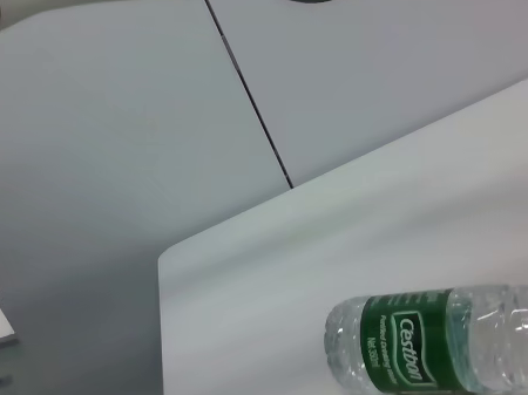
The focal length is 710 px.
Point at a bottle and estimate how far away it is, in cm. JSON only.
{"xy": [491, 338], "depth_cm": 39.0}
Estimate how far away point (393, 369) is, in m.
0.414
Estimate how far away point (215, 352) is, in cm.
59.4
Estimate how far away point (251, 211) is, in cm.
87.6
